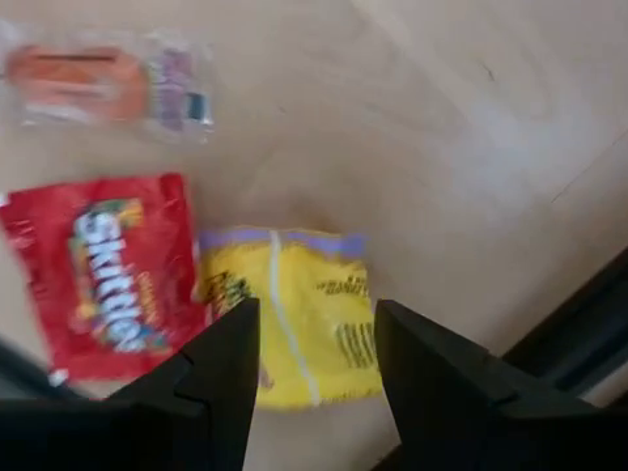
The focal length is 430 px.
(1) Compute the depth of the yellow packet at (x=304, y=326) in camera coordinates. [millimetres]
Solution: 151 mm
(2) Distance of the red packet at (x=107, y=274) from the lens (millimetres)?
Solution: 148 mm
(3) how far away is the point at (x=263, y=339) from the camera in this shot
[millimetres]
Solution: 154 mm
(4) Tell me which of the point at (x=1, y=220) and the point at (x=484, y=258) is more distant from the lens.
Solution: the point at (x=484, y=258)
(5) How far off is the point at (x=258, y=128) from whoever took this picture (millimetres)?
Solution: 146 mm
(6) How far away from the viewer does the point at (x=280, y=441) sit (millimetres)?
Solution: 185 mm
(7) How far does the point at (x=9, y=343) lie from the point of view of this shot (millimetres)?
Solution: 163 mm
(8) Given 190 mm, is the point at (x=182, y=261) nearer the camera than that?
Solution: yep
